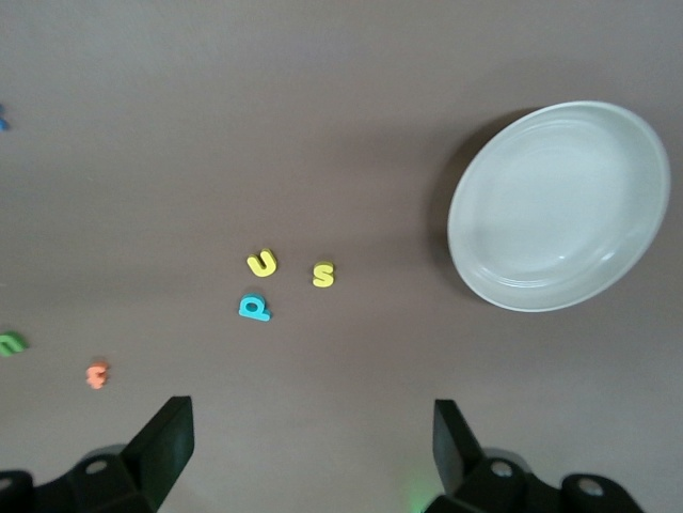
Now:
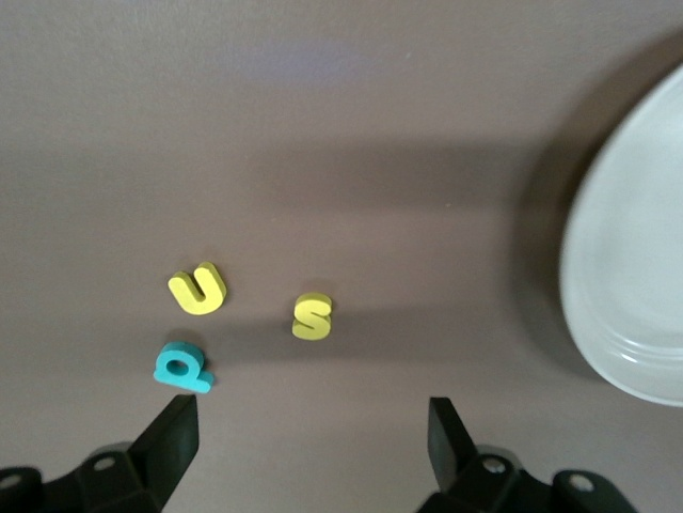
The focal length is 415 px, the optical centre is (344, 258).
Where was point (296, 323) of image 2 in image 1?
[315, 278]
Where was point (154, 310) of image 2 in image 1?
[238, 276]
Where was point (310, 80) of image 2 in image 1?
[314, 155]
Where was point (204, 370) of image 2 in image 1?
[265, 308]
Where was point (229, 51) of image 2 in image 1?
[275, 145]
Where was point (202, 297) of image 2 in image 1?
[264, 267]
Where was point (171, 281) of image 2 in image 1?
[248, 259]
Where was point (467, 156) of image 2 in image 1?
[397, 185]
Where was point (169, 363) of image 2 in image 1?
[247, 305]
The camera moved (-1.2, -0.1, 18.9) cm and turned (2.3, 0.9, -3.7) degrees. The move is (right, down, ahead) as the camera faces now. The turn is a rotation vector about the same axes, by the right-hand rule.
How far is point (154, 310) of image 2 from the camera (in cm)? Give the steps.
In image 1: (238, 276)
Lens distortion: small
Corrected for the turn = (238, 276) rotated by (-2.3, -0.9, 3.7) degrees = (229, 286)
Parallax in x = 229 - 154 = 75 px
Pixels from centre = 229 - 344 = -115 px
Depth = (focal length · move right - pixels from centre · move ahead) / parallax = (415 · (-1.2) - (-115) · 18.9) / 75 = (-498 - (-2173.5)) / 75 = 1675.5 / 75 = 22.3 cm
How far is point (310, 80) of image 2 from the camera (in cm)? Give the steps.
In image 1: (314, 155)
Lens distortion: small
Corrected for the turn = (314, 155) rotated by (-2.3, -0.9, 3.7) degrees = (314, 170)
Parallax in y = 170 - 80 = 90 px
Pixels from centre = 170 - 258 = -88 px
Depth = (focal length · move down - pixels from centre · move ahead) / parallax = (415 · (-0.1) - (-88) · 18.9) / 90 = (-41.5 - (-1663.2)) / 90 = 1621.7 / 90 = 18.0 cm
